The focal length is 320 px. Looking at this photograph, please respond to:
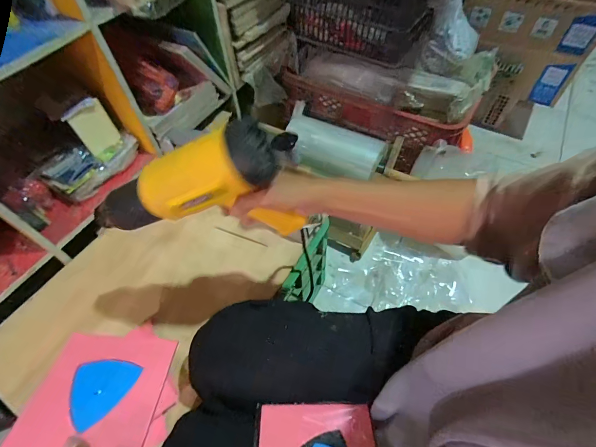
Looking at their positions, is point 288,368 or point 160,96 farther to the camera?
point 160,96

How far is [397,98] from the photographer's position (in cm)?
94.7

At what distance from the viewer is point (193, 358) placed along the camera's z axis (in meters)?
0.464

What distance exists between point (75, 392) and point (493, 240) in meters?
0.507

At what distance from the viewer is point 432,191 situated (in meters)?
0.386

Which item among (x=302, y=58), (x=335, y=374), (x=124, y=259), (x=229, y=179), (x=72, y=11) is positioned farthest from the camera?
(x=302, y=58)

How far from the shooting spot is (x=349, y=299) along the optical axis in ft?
3.065

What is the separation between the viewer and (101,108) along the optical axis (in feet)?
2.144

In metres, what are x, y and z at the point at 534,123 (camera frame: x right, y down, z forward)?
(0.948, -0.398, 1.278)

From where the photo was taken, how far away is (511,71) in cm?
115.6

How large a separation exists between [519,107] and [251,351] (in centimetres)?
139.1

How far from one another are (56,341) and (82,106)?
0.444 metres

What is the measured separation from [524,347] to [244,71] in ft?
2.948

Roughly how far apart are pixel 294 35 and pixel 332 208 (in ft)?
2.819

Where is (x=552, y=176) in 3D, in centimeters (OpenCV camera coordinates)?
(22.2, -4.1, 27.9)

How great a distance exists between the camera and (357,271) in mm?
972

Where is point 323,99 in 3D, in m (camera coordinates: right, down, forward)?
(0.084, -0.406, 1.047)

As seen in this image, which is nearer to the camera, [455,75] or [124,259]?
[124,259]

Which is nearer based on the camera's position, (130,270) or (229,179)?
(229,179)

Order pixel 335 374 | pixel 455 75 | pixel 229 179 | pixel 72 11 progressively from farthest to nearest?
pixel 455 75 > pixel 72 11 > pixel 335 374 > pixel 229 179

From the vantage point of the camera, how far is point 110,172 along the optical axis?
27.68 inches

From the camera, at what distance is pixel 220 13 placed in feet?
2.488

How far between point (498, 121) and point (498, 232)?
1.222 m
